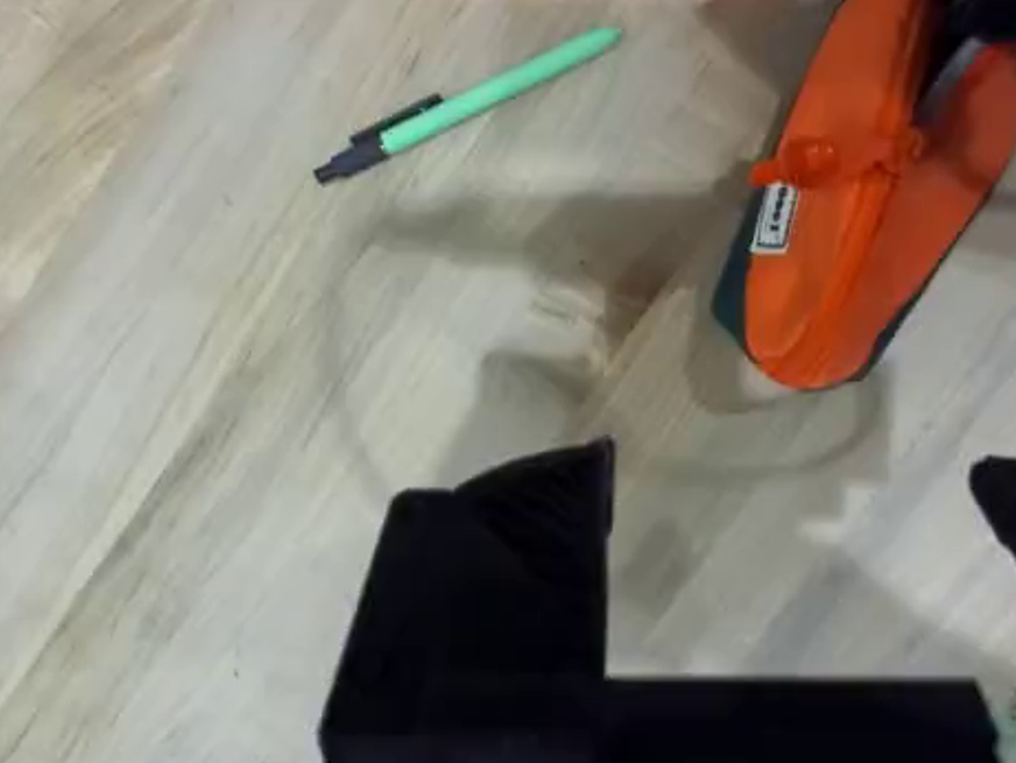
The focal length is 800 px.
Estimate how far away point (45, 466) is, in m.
0.369
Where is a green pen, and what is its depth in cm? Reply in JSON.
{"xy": [433, 115], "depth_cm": 34.6}
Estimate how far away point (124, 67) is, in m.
0.347
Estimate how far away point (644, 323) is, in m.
0.368
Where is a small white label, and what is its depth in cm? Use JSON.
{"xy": [765, 248], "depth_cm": 32.2}
